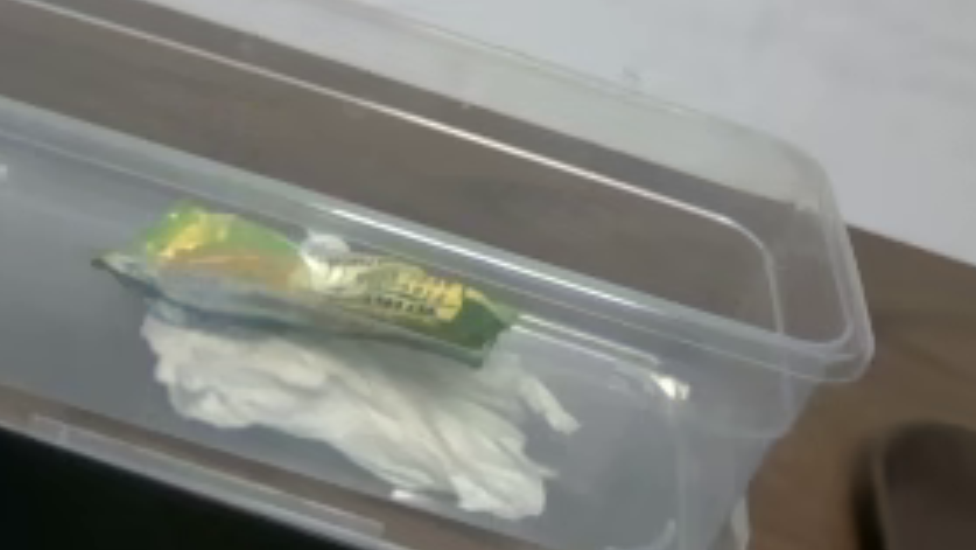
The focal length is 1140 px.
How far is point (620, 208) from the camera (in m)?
0.391
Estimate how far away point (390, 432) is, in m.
0.332
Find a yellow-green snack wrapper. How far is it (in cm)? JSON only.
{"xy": [208, 260], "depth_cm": 30.3}
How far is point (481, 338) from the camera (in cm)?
30.0
